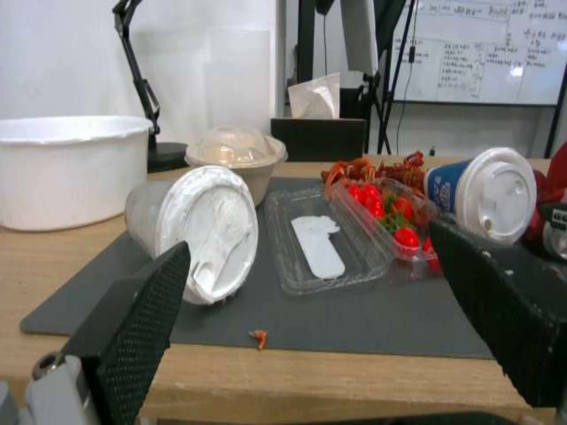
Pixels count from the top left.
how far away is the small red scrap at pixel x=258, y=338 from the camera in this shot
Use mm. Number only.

208

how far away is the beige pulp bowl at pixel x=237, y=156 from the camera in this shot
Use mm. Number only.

377

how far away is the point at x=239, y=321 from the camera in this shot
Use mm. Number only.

224

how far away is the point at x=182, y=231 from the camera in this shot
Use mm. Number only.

207

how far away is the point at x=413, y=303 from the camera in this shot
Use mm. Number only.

245

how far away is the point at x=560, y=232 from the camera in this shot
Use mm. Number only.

307

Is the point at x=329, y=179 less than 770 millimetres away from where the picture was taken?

yep

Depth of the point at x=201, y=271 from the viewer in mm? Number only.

213

